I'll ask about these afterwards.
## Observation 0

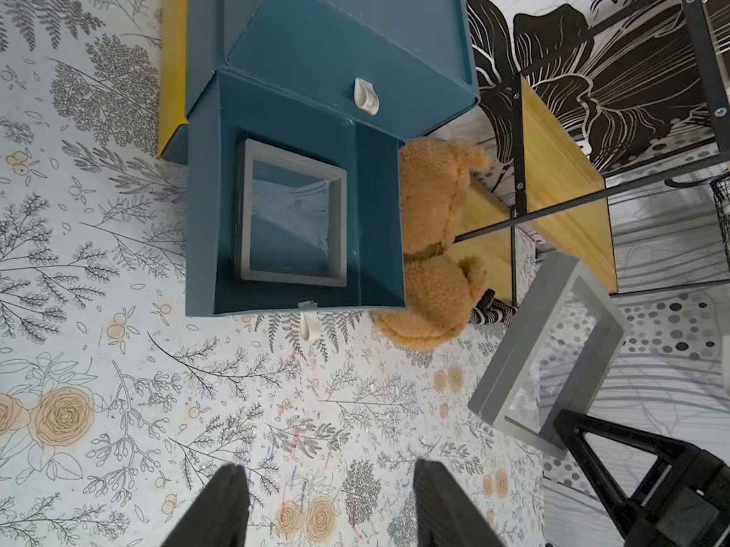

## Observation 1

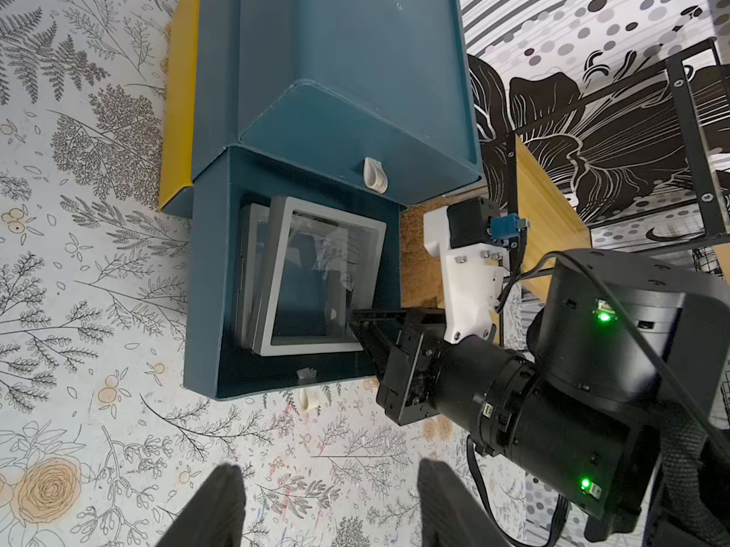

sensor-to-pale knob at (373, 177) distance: 28 centimeters.
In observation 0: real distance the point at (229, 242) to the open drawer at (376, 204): 16 centimeters.
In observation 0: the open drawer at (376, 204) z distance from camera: 38 centimeters.
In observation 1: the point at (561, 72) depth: 52 centimeters.
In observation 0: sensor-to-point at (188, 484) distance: 31 centimeters.
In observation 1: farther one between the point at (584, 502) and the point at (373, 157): The point at (373, 157).
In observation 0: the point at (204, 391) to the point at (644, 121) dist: 73 centimeters.
